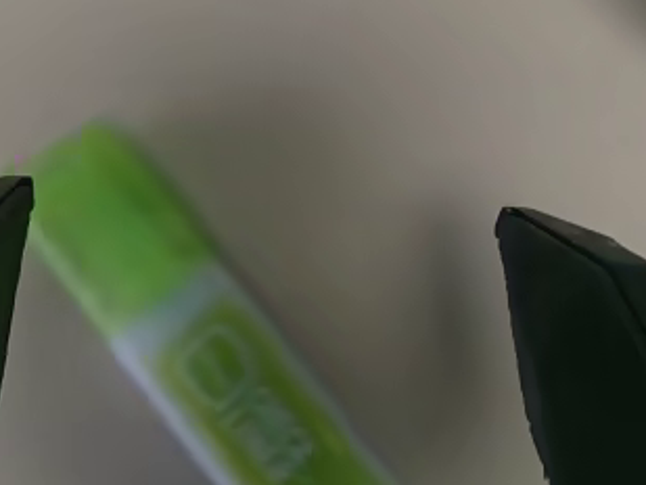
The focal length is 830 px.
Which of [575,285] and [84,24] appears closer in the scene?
[575,285]

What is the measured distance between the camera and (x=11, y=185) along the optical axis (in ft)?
0.375

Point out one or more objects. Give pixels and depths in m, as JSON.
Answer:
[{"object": "green stick", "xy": [205, 356], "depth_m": 0.137}]

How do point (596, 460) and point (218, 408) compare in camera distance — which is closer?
point (596, 460)

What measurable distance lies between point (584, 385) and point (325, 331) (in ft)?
0.203

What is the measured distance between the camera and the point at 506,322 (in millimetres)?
157

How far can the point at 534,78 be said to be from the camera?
6.40 inches

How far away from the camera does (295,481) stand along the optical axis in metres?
0.135

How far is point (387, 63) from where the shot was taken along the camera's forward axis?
16.2 centimetres

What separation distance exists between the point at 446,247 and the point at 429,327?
0.049 ft

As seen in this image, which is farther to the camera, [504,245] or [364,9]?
[364,9]

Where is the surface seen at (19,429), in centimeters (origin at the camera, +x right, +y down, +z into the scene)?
(-5.7, 3.5, 15.0)

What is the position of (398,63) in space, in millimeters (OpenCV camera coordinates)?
(14, -35, 162)

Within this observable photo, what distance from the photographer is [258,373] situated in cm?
13.7

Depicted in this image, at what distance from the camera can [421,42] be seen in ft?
0.534

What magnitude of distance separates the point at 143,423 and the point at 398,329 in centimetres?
5.0

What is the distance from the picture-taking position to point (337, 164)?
16.0cm

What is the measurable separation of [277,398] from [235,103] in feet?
0.192
